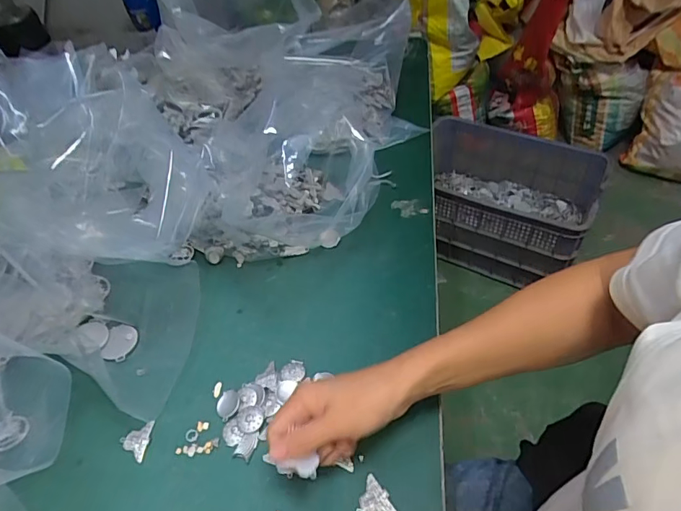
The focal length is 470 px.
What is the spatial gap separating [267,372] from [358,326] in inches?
4.08

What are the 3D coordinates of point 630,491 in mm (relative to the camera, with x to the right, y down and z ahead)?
(131, 107, 212)

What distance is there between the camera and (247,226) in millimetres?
542

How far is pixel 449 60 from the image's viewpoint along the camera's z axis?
1727 millimetres

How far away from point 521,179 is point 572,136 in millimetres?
497

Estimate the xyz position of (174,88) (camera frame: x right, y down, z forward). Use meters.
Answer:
(-0.225, -0.226, 0.632)

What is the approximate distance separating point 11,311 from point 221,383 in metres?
0.241

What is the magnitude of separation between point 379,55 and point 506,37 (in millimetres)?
1546

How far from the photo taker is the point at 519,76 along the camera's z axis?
1.678 meters

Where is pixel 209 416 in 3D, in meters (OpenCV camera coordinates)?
(-0.121, 0.148, 0.432)

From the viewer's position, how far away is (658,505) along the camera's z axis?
0.198 m

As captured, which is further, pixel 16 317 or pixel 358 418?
pixel 16 317

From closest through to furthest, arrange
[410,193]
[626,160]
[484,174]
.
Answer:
[410,193] < [484,174] < [626,160]

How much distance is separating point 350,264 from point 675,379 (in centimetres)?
36.2

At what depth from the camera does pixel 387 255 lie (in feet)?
1.807

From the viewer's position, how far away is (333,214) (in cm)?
56.6

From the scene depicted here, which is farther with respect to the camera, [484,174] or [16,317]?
[484,174]

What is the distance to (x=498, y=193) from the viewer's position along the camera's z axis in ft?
4.945

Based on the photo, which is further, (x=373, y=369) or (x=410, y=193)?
(x=410, y=193)

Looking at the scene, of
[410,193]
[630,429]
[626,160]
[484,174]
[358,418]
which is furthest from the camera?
[626,160]

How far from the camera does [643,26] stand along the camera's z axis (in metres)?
1.533

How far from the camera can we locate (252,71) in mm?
737

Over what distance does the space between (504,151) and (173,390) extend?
133.6 centimetres
